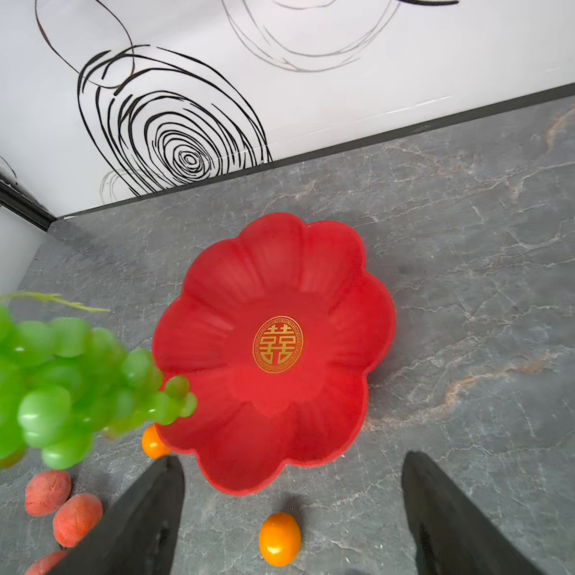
Query: Where is the small orange fruit located at (152, 446) left-right relative to the gripper fingers, and how far?
Result: Left 136 mm.
Query: Along the direction of approach, how far does the red flower-shaped fruit bowl located at (280, 322) lie ahead of the tips?
Result: Approx. 241 mm.
Query: Along the direction of approach, how far does the small orange fruit located at (152, 446) lie ahead of the tips?
Result: Approx. 162 mm.
